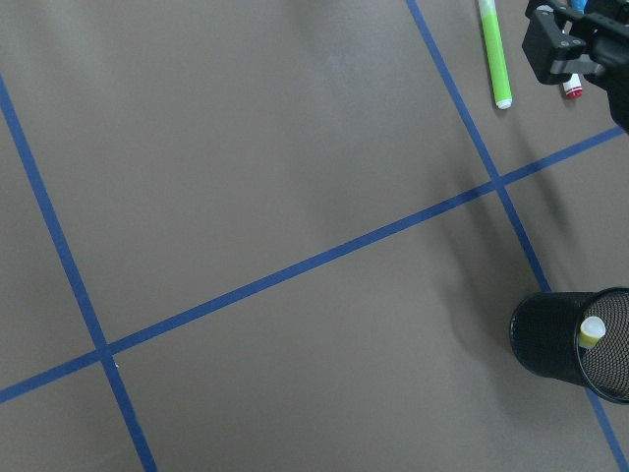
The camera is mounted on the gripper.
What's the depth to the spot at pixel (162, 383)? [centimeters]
39.5 centimeters.
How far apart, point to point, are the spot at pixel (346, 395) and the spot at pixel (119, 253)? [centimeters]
24.0 centimeters.
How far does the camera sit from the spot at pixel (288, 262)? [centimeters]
42.2 centimeters.
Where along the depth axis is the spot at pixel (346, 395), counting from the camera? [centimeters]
41.5 centimeters.
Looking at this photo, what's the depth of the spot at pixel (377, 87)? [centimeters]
45.3 centimeters.
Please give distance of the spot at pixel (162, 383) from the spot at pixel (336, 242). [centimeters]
19.8 centimeters.
